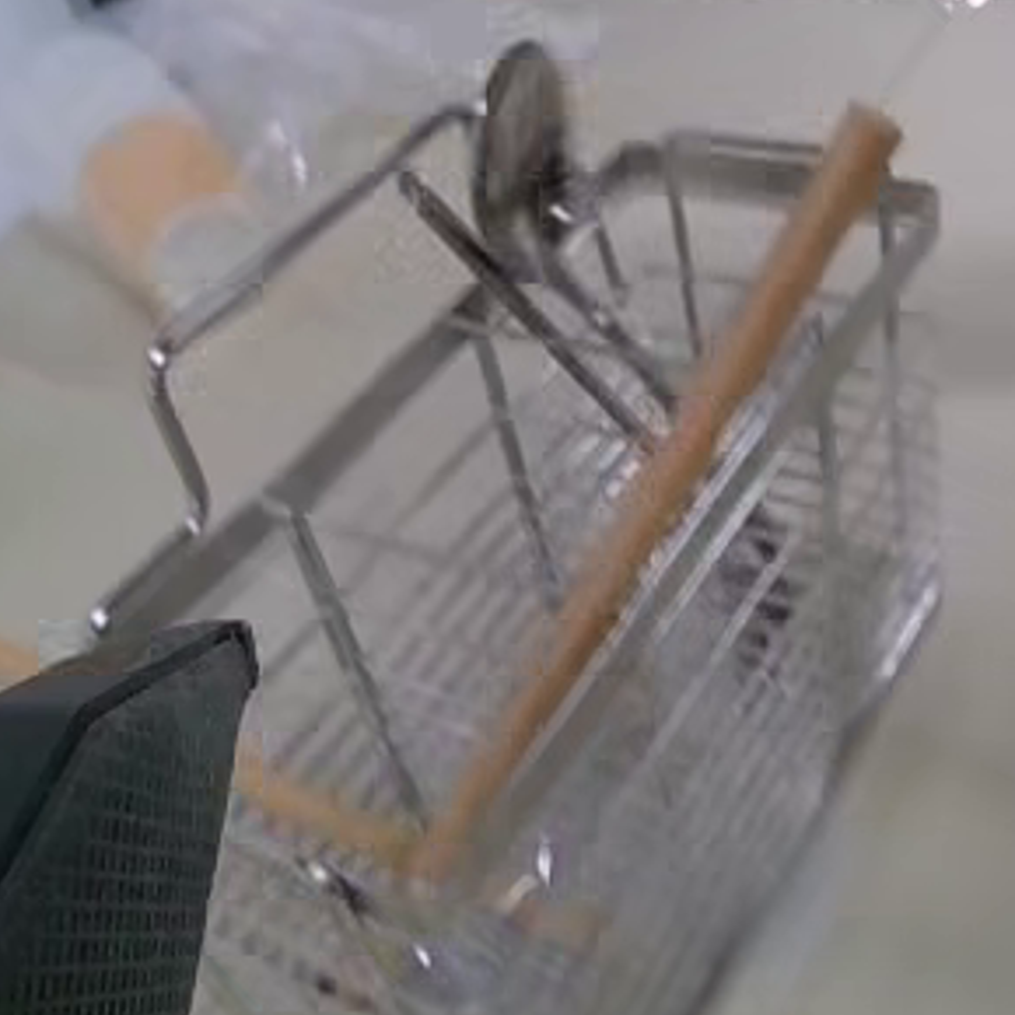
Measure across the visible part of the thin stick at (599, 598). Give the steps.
Actual span ≈ 12.3 cm
Endpoints: (438, 875), (881, 116)
Apparent span = √((881 - 438)² + (875 - 116)²) = 879 px
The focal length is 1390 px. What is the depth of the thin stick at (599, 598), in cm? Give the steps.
Depth = focal length · actual span / apparent span = 1390 · 12.3 / 879 = 19.5 cm
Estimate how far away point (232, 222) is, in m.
0.575
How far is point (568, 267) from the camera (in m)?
0.323
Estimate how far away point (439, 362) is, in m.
0.287
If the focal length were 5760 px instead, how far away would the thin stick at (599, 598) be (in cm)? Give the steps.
Depth = focal length · actual span / apparent span = 5760 · 12.3 / 879 = 80.6 cm
